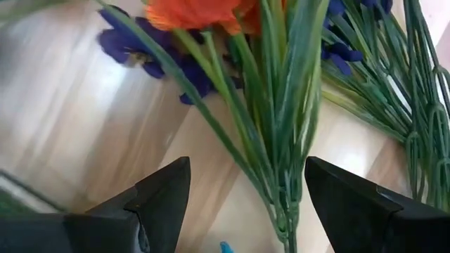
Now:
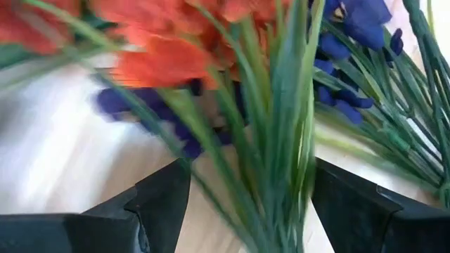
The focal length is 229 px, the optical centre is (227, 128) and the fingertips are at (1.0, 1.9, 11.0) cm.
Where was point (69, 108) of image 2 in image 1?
[65, 47]
